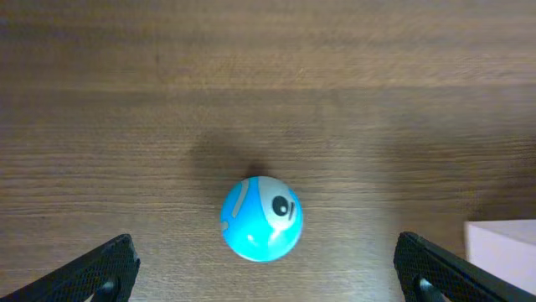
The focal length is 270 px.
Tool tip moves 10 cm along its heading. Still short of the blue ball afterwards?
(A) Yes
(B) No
(B) No
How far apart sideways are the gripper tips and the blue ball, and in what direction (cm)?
0.4 cm to the left
